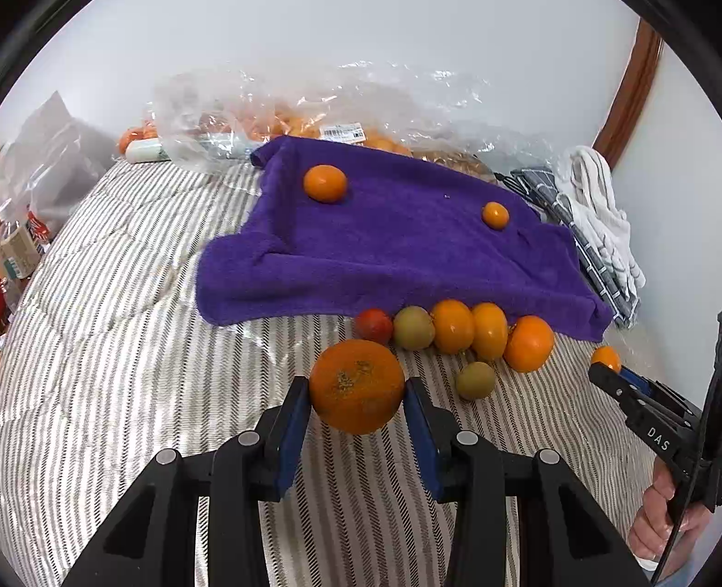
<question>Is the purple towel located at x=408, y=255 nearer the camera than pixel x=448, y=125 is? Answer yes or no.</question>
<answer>Yes.</answer>
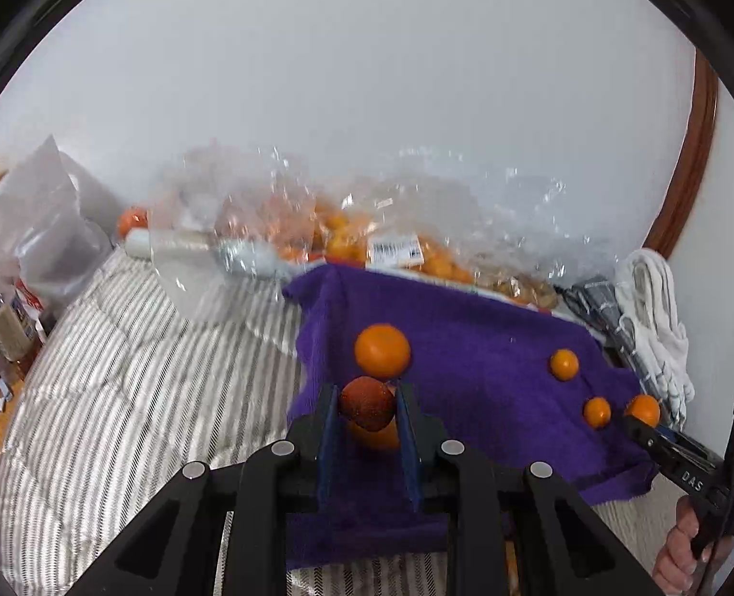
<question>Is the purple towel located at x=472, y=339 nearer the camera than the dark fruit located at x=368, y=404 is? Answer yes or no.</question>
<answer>No.</answer>
